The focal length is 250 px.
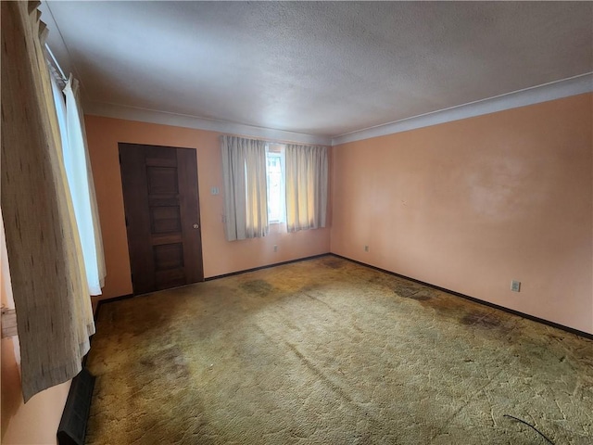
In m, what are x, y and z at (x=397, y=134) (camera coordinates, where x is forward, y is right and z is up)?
(3.81, 1.52, 1.32)

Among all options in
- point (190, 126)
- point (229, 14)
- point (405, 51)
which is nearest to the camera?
point (229, 14)

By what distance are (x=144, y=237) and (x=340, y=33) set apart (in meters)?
3.22

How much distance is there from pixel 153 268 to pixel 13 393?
269 centimetres

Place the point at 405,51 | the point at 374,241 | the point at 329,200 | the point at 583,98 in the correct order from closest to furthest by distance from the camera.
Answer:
the point at 405,51 → the point at 583,98 → the point at 374,241 → the point at 329,200

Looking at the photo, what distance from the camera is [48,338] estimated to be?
904 mm

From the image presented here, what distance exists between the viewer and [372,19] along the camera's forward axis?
1479 mm

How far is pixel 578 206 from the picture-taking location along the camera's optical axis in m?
2.36

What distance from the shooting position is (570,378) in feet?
6.25

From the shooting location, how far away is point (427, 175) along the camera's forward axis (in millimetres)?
3508

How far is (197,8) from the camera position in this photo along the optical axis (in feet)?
4.52

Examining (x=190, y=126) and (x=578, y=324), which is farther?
(x=190, y=126)

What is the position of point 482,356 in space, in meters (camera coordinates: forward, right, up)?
(2.15, 1.59, -1.14)

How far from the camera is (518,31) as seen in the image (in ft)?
5.18

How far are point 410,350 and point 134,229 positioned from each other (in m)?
3.45

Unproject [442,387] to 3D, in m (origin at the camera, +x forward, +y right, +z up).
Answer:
(1.81, 1.05, -1.19)

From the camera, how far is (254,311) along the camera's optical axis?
2953 mm

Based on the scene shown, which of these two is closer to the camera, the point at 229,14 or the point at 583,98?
the point at 229,14

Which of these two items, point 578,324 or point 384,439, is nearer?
point 384,439

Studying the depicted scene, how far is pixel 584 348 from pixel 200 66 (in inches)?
162

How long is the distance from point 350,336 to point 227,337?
1.19 m

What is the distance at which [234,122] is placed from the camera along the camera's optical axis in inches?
149

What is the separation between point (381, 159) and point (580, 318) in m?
2.89
